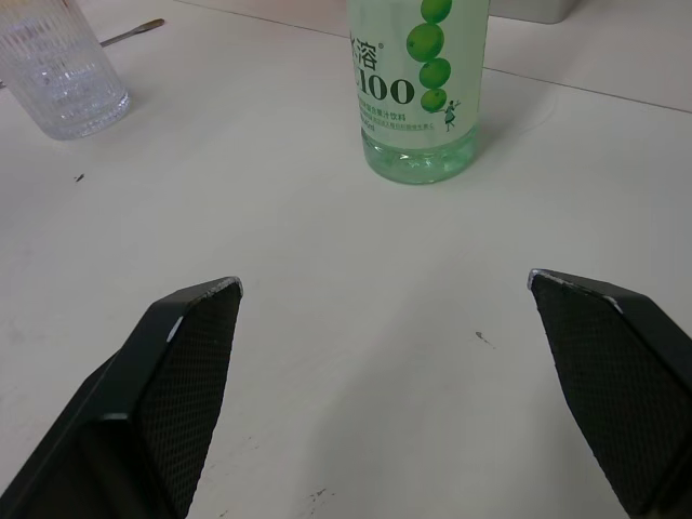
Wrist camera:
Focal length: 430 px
Where along the depth axis is the spot at (431, 162), counting from the camera in cm? Roughly is fine. 22 cm
Let me check the distance from the spot at (376, 204) to the spot at (395, 366). Report lengths in cm. Roughly is fine. 9 cm
Depth to the spot at (376, 204), please. Report lengths in cm. Roughly is fine. 22 cm
Quick sanity check: the spot at (44, 122) more than 70 cm out from the camera? Reply YES or NO. NO
Could you check which is nearer to the camera, the spot at (42, 93) or the spot at (354, 386)? the spot at (354, 386)
How far back from the lens is the spot at (439, 40) in cm? Roughly is fine. 17 cm
What's the camera depth reading for the spot at (395, 366) in cm? Roughly is fine. 16 cm
